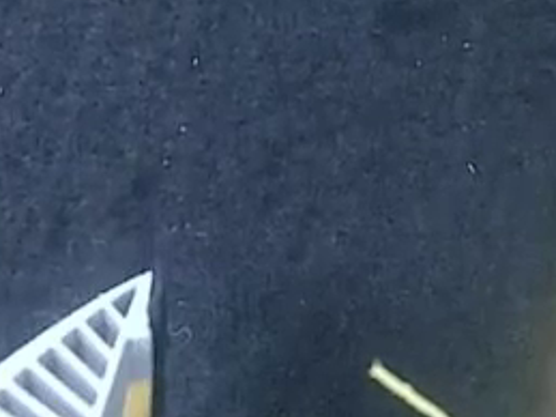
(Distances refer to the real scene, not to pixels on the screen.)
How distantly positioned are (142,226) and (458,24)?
7.1cm

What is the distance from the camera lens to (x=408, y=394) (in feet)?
0.540

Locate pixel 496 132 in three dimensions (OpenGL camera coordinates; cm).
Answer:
(4.0, 1.4, -17.9)

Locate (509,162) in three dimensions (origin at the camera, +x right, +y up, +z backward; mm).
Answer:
(42, 8, -178)

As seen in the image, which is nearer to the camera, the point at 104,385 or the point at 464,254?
the point at 104,385

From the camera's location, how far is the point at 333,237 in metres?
0.172

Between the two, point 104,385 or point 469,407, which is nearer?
point 104,385

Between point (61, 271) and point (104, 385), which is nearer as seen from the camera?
point (104, 385)

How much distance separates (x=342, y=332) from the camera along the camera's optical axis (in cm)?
16.7

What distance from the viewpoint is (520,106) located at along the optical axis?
0.181 m

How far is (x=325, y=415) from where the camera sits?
16.3 centimetres

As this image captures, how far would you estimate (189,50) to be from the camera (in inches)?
7.09

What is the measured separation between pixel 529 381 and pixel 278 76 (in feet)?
0.228

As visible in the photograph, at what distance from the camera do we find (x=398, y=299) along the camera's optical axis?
0.169 metres

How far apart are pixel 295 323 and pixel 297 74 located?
0.152 ft

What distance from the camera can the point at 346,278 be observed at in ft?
0.557

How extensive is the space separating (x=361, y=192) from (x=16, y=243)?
0.200 ft

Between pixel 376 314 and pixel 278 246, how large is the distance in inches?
0.81

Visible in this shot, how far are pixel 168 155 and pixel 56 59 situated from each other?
2.8 cm

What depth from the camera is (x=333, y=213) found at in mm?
173

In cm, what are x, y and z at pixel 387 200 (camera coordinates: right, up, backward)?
(2.0, 0.1, -17.4)
